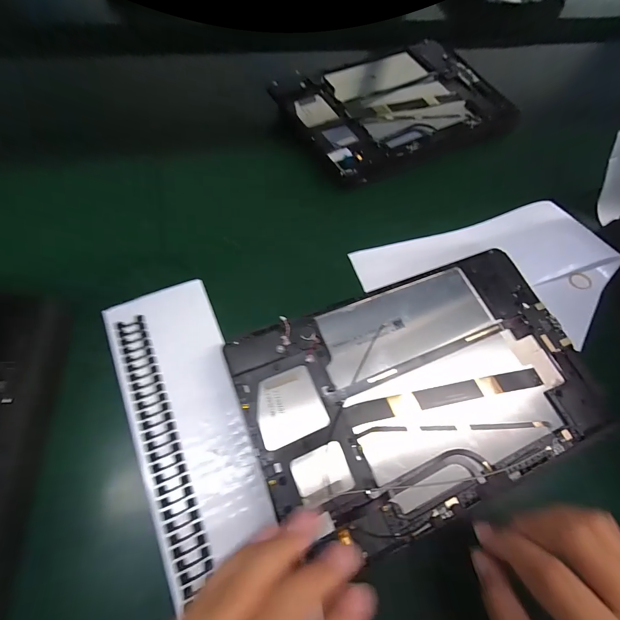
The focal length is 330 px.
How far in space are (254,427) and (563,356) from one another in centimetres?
23.0

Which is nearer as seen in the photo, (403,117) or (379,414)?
(379,414)

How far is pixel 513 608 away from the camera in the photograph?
151 millimetres

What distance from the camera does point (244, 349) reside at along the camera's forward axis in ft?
0.72

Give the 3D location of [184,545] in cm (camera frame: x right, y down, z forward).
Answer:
(-7.5, 14.1, 19.5)

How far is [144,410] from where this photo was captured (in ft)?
0.73

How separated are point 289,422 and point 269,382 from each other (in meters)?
0.03

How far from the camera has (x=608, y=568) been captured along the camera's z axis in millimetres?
139

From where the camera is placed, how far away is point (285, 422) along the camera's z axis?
0.678ft

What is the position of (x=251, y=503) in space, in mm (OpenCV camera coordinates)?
(-37, 124, 207)

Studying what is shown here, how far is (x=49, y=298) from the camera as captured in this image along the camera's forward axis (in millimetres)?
221

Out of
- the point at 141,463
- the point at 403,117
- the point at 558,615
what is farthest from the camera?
the point at 403,117

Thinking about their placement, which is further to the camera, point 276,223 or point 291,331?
point 276,223

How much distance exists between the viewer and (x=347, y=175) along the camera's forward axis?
1.009ft

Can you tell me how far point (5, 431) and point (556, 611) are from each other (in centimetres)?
29.2

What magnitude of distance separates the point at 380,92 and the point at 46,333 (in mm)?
393

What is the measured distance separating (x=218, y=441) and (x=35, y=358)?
129 millimetres

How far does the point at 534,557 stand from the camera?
0.15m

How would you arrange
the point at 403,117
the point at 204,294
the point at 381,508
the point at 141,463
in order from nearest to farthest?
the point at 381,508 → the point at 141,463 → the point at 204,294 → the point at 403,117

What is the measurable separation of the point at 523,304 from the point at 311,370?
179 mm

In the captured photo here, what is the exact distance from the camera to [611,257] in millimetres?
282

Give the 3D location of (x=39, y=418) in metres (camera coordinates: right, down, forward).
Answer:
(-0.173, 0.069, 0.208)

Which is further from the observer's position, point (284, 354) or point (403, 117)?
point (403, 117)
